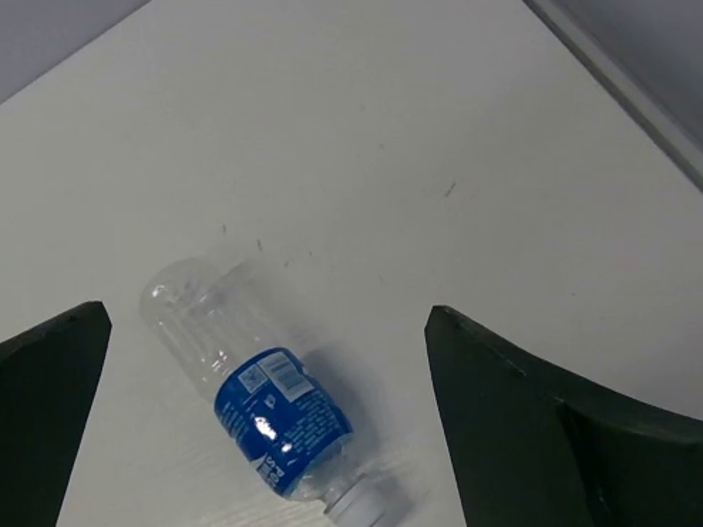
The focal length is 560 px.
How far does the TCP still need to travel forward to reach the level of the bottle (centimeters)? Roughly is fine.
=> 4 cm
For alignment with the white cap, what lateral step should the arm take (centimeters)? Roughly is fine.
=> right 5 cm
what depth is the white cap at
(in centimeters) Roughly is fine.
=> 31 cm
